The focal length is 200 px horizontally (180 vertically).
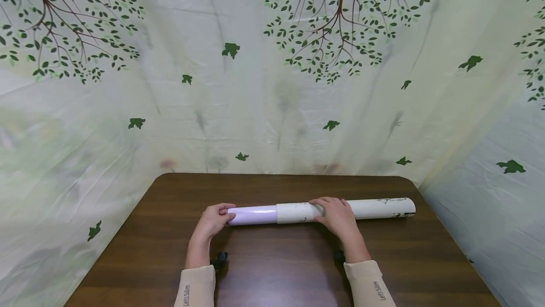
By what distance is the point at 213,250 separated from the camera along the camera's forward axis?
1.856 feet

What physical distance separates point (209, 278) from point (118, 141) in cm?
49.5

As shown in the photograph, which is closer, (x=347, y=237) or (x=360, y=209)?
(x=347, y=237)

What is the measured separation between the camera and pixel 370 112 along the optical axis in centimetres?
63.3

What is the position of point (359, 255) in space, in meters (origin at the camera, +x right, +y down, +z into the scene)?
(0.176, 0.250, 0.452)

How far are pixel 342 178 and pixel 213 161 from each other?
510 millimetres

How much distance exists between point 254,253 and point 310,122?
453mm

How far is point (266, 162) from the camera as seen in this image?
78.1cm

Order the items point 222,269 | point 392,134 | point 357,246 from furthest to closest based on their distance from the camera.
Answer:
point 392,134, point 222,269, point 357,246

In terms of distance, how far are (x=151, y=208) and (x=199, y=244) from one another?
1.028 feet

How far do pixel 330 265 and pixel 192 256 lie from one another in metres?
0.35

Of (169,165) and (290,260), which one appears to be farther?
(169,165)

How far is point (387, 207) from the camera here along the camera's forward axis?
2.023 feet

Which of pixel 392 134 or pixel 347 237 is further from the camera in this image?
pixel 392 134

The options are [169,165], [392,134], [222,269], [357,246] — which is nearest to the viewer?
[357,246]

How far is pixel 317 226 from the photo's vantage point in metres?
0.65

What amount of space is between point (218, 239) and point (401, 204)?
560mm

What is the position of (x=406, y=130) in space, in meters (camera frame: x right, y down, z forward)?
(0.416, -0.085, 0.675)

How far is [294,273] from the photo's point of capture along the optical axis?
1.706ft

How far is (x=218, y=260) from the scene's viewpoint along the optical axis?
0.50 m

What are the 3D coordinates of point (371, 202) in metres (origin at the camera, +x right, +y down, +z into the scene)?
(0.281, 0.168, 0.629)

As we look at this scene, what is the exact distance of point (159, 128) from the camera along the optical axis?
0.67 m

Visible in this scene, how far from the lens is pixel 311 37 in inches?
18.38
